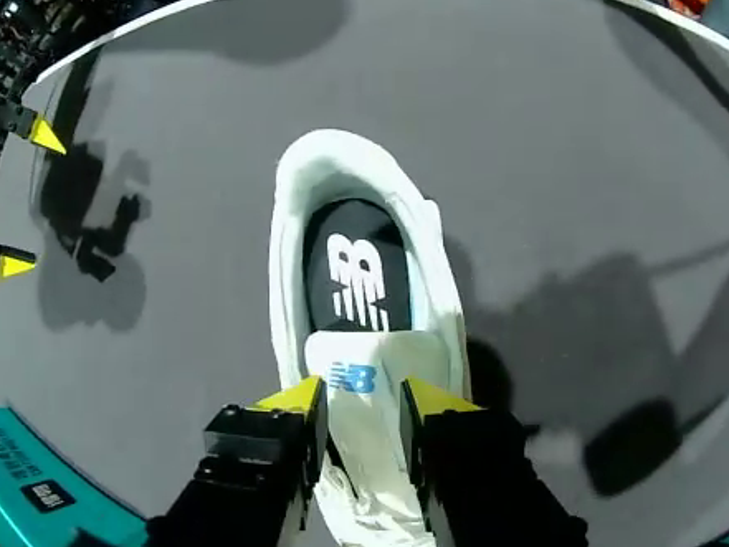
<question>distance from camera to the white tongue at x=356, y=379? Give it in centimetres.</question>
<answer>12.8</answer>
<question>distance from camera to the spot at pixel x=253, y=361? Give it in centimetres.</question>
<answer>24.1</answer>
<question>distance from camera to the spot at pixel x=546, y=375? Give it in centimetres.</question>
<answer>20.5</answer>
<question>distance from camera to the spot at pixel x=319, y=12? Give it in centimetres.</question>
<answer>27.9</answer>
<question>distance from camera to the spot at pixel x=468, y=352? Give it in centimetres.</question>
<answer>21.7</answer>
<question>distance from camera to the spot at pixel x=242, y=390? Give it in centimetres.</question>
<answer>24.0</answer>
